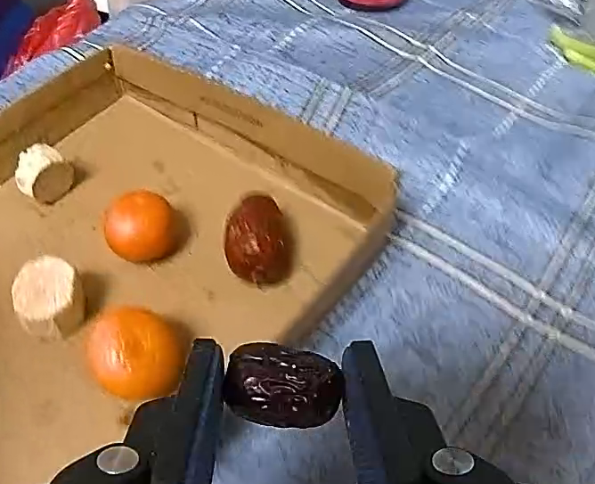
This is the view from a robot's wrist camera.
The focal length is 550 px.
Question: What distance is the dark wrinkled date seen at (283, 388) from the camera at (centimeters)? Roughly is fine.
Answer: 12 cm

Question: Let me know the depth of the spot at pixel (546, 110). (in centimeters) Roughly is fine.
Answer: 31 cm

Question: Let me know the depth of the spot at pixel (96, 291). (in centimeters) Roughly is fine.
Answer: 24 cm

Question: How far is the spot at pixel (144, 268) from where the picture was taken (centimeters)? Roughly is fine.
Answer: 24 cm

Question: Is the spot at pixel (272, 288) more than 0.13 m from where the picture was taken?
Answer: Yes

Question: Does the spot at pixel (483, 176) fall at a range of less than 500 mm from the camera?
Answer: Yes

